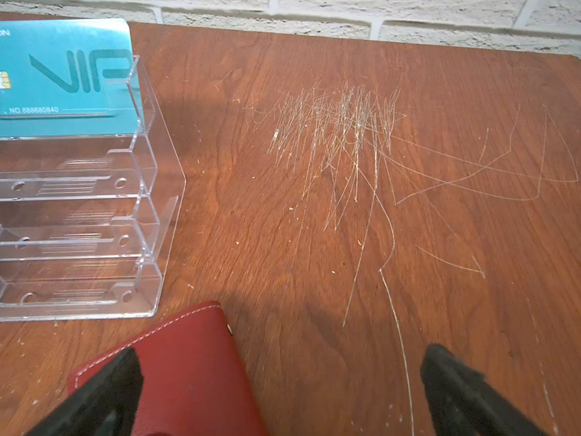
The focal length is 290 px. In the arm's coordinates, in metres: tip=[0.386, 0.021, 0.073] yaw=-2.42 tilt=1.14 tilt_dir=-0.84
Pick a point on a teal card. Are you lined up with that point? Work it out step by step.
Teal card: pixel (53, 68)
Spot straight below the gripper: (281, 391)
Gap right in the picture ~ -0.121 m
Gap up in the picture ~ 0.132 m
Picture right, in the arm's axes = (cos(yaw), sin(yaw)) = (cos(-2.42), sin(-2.42)) = (-0.751, -0.661)
Picture up, in the arm's axes = (-sin(yaw), cos(yaw)) = (0.661, -0.751)
Move = gap right * picture right + gap up * picture up = -0.121 * (-0.751, -0.661) + 0.132 * (0.661, -0.751) = (0.178, -0.019) m
Target = tip + move = (0.386, 0.021) + (0.178, -0.019) = (0.564, 0.002) m
Distance to move = sqrt(0.178**2 + (-0.019)**2) = 0.179 m
Lined up (within 0.02 m)? 0.179 >= 0.02, so no
